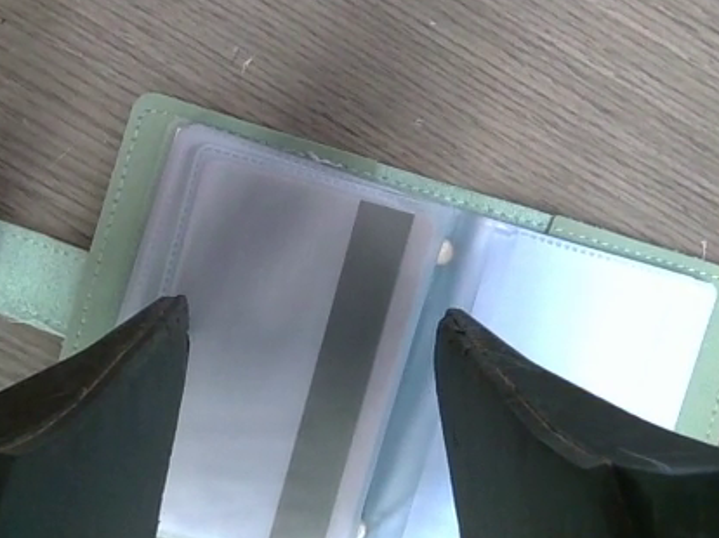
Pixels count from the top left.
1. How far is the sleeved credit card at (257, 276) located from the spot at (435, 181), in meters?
0.05
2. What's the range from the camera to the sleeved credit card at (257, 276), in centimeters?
16
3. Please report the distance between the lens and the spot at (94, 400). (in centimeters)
9
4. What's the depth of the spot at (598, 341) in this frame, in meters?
0.17
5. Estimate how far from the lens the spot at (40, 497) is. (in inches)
3
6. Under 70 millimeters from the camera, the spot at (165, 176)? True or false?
False.
